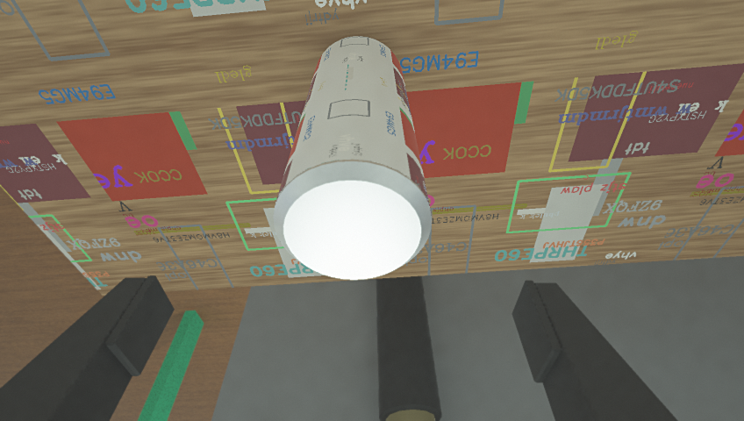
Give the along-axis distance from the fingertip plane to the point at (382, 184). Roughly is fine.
1 inch
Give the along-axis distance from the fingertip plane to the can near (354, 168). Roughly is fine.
1 inch
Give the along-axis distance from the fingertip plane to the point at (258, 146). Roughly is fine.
6 inches
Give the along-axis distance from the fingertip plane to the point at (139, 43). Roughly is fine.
6 inches
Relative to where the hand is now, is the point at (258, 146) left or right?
Left
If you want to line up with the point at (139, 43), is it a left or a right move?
Left
